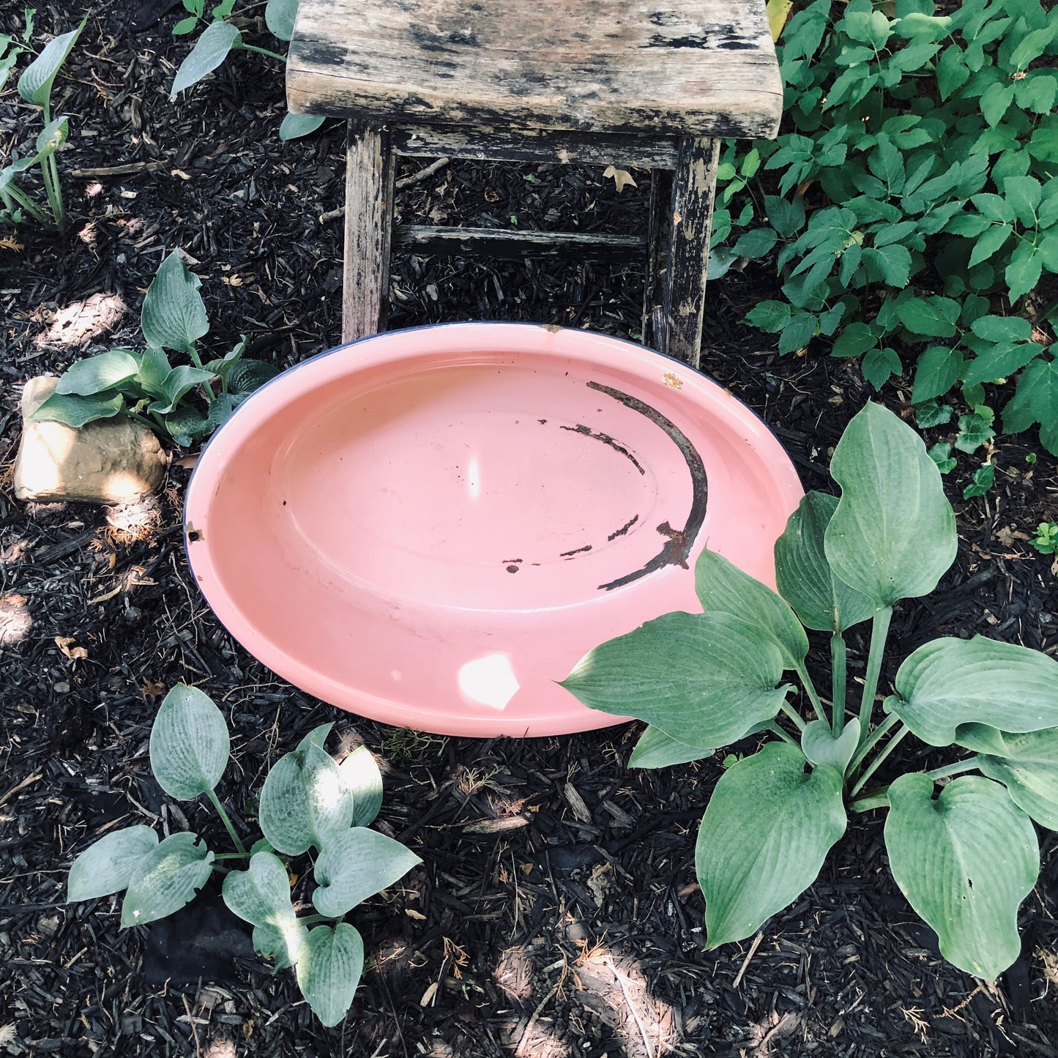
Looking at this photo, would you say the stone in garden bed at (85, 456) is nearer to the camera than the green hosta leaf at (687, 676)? No
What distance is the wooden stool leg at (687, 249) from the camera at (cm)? Approximately 121.7 centimetres.
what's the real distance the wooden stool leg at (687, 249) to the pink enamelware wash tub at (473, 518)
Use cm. 32.9 centimetres or so.
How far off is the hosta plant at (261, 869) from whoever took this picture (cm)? About 111.4 centimetres.
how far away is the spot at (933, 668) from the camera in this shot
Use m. It's roughly 1.079 metres from the lens.
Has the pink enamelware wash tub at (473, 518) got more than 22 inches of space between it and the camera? Yes
